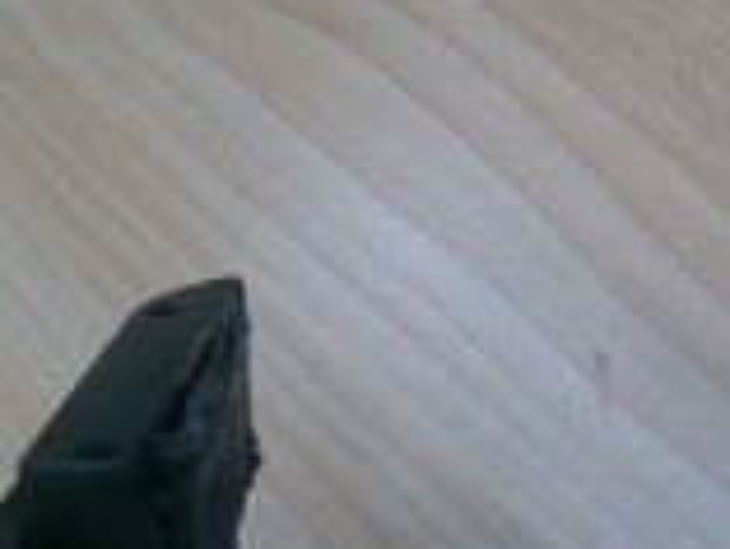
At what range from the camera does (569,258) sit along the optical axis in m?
0.163

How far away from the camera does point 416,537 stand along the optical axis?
0.139 metres

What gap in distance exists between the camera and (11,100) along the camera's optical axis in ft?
0.580

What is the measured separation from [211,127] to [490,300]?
2.23 inches

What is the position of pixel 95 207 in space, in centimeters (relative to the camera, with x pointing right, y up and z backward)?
(-4.3, 1.1, -16.6)

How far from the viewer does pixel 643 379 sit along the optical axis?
153mm

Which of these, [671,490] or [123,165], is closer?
[671,490]

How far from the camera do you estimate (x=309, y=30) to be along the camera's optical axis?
0.187 meters

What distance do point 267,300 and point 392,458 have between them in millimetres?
32

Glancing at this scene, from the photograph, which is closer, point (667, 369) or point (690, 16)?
point (667, 369)

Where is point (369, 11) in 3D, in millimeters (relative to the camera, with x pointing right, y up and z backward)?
(1, 49, -191)

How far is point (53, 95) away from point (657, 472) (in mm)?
118

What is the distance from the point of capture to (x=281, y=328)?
155 mm

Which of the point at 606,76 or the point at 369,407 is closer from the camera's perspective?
the point at 369,407

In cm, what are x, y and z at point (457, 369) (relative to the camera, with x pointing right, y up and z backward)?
(1.4, -1.4, -15.3)

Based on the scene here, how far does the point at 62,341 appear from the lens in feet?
0.502

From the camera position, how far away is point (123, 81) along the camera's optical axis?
180mm

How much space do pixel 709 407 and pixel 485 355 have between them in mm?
35

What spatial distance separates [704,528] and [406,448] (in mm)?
44

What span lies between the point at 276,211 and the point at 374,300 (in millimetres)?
23

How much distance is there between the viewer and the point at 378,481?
0.471 feet
